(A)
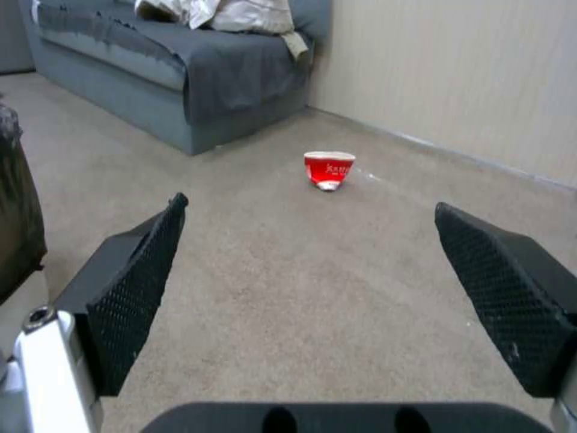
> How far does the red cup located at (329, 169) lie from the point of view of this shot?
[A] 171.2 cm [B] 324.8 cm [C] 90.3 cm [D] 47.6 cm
[C] 90.3 cm
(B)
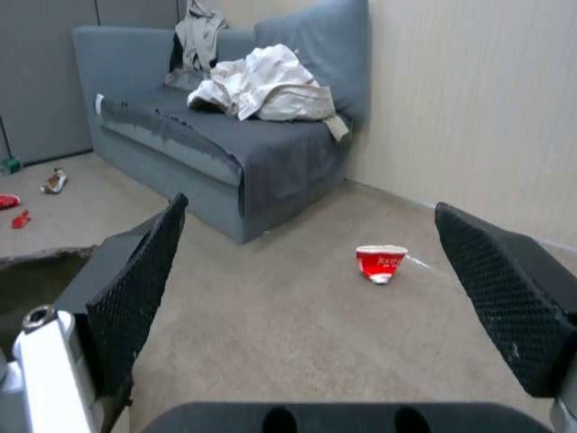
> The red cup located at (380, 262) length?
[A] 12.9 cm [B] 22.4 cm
[A] 12.9 cm
